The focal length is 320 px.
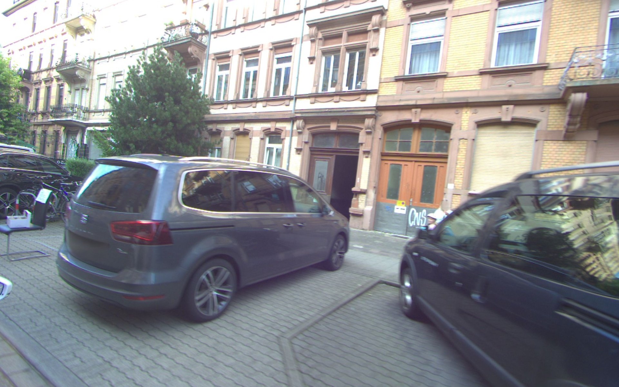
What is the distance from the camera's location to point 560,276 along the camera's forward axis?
1.76 meters

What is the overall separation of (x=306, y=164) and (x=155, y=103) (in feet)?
23.0

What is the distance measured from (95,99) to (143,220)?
25767 millimetres

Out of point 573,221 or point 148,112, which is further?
point 148,112

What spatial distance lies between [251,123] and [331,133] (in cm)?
429

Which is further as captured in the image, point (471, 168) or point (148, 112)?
point (148, 112)

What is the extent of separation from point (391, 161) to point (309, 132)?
12.1 feet

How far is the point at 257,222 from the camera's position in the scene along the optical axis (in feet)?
12.4

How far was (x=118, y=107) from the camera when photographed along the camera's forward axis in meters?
13.2

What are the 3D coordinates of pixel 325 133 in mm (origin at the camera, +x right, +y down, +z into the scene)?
(611, -2764, 13310)

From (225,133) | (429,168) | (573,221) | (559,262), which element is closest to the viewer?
(573,221)

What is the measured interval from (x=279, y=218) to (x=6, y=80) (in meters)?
30.7

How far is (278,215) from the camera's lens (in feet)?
13.9

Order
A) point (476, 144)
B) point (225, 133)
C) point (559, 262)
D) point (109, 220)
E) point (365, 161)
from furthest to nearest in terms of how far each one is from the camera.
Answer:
point (225, 133) > point (365, 161) > point (476, 144) > point (109, 220) > point (559, 262)

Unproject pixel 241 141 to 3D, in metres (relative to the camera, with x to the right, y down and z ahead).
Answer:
(-3.44, -2.89, 15.72)

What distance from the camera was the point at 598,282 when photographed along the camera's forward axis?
5.24 ft

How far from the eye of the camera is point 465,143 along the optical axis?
10.3 metres

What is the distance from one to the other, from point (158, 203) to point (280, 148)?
1187cm

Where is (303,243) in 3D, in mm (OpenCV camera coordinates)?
(-109, 585, 4709)

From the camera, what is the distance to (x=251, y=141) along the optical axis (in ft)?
49.5

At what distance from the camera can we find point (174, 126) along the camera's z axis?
45.2ft

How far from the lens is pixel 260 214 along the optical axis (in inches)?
153

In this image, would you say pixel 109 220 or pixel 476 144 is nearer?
pixel 109 220
